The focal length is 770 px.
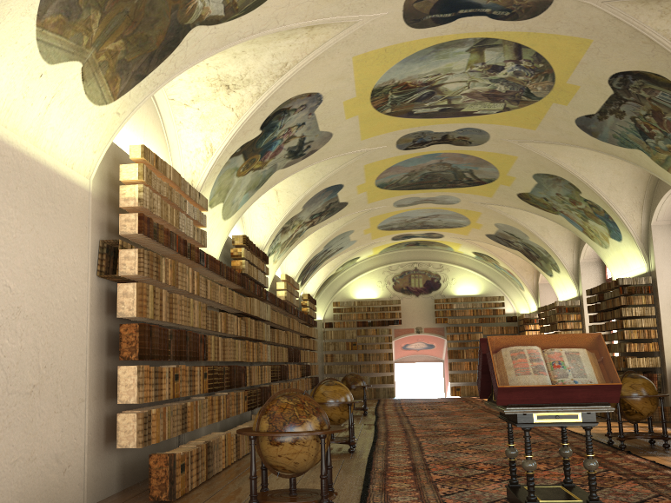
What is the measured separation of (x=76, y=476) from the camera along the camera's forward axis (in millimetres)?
9178

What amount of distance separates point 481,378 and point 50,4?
6.46m

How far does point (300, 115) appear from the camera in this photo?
15606 mm

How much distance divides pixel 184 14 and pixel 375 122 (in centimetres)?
893

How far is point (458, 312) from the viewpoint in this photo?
3838 centimetres

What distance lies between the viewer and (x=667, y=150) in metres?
16.7

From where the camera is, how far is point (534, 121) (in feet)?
60.2

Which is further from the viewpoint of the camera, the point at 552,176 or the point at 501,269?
the point at 501,269

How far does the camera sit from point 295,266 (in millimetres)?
29955

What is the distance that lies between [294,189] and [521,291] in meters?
20.7

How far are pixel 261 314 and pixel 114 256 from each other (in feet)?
30.9

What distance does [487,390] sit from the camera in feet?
31.9

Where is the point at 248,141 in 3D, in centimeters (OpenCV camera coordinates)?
(-171, -217, 1501)

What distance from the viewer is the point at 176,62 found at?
10530 mm

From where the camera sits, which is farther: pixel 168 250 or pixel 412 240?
pixel 412 240

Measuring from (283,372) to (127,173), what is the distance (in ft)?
48.1

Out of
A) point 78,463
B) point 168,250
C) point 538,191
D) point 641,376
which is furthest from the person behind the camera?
point 538,191

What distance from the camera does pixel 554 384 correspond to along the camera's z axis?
8.15 m

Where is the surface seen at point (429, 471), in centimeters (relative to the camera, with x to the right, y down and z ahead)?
(146, 342, 1217)

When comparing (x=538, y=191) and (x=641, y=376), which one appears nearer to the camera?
(x=641, y=376)

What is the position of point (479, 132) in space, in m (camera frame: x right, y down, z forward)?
(3.66, -3.04, 19.81)

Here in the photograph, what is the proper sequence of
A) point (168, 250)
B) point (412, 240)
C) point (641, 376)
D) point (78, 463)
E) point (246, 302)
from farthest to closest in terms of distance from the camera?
point (412, 240)
point (246, 302)
point (641, 376)
point (168, 250)
point (78, 463)

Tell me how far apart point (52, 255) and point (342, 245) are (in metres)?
24.4
